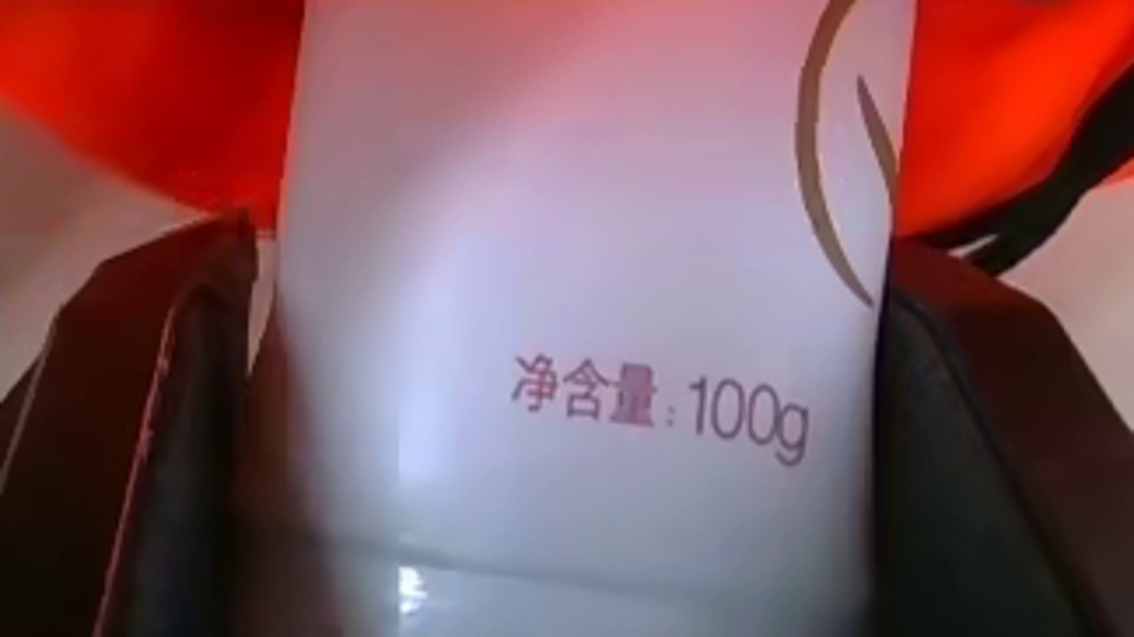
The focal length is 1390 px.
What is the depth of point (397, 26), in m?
0.081
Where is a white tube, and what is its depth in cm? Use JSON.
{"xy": [582, 463], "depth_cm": 7.2}
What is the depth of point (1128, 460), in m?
0.068
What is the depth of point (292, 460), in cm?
7.8
